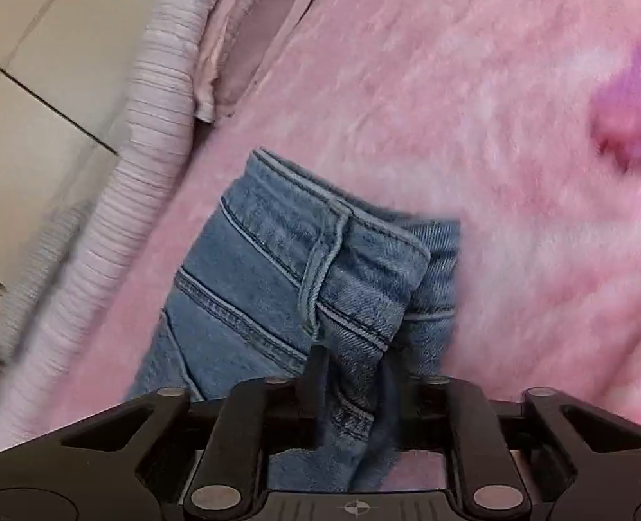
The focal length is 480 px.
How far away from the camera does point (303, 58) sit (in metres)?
0.66

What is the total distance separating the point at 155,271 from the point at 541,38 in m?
0.61

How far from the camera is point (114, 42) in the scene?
1.84 metres

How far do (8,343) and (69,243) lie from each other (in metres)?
0.27

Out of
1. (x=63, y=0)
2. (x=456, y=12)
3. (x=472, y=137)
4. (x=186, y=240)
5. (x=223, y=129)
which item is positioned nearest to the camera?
(x=472, y=137)

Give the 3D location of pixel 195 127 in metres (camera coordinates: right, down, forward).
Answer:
(-0.246, -0.256, 0.889)

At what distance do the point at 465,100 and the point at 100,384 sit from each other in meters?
0.64

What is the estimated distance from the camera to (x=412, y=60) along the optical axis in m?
0.35

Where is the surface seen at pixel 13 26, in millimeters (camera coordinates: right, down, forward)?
(-1390, -1013, 1633)

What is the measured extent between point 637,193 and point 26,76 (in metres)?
2.28

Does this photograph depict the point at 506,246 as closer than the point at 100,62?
Yes

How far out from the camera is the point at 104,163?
201.9 cm

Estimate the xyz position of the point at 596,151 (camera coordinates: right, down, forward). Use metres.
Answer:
(0.108, -0.043, 0.163)

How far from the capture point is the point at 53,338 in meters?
0.84

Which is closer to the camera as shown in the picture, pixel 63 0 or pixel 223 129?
pixel 223 129

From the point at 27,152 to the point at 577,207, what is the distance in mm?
2261

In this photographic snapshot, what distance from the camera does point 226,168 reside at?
67.1 centimetres

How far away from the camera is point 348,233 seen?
0.16 metres

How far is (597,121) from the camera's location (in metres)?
0.17

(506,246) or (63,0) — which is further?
(63,0)

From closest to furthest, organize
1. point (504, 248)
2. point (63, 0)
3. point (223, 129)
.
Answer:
1. point (504, 248)
2. point (223, 129)
3. point (63, 0)

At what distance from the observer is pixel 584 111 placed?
0.18 meters

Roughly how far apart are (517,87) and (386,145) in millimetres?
104
